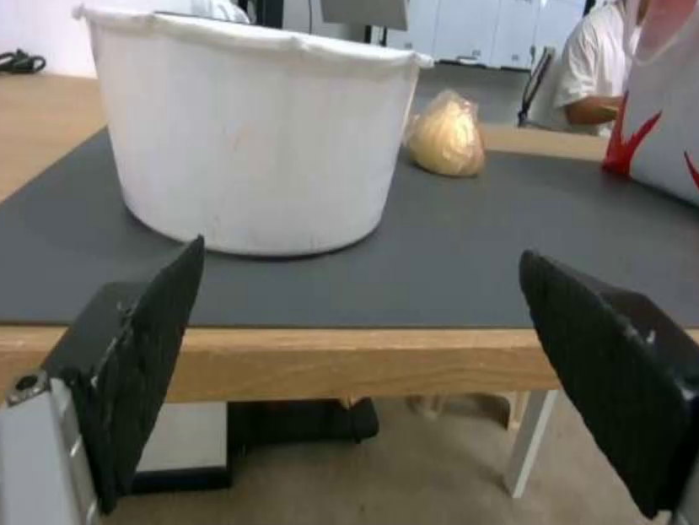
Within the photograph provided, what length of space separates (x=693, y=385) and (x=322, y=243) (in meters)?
0.209

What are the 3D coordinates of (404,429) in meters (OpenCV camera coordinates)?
(0.174, 0.397, 1.310)

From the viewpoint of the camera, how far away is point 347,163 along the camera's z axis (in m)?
0.249

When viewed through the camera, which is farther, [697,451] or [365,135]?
[365,135]

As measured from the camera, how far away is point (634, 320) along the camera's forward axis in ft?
0.303

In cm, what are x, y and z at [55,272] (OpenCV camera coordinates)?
(-15.9, 0.4, 21.1)

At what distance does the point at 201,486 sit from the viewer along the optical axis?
1.026m

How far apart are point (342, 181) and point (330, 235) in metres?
0.030

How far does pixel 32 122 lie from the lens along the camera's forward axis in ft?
1.408

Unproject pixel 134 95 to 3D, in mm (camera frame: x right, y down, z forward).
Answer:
(-113, -66, 209)

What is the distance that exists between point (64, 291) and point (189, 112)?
0.308 feet

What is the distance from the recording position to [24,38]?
2.203 feet

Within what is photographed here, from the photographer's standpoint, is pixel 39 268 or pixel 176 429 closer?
pixel 39 268

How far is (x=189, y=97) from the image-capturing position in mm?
202

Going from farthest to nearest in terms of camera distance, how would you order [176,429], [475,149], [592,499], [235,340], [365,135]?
[592,499] → [176,429] → [475,149] → [365,135] → [235,340]

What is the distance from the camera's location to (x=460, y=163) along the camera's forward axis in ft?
1.506

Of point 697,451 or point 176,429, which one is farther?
point 176,429

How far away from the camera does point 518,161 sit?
606mm

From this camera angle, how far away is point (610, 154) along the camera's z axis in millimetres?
626

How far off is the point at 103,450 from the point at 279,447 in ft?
3.835

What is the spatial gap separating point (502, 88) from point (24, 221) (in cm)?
348.1

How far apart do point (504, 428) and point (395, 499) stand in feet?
1.581

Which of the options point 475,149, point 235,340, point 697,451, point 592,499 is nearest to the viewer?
point 697,451
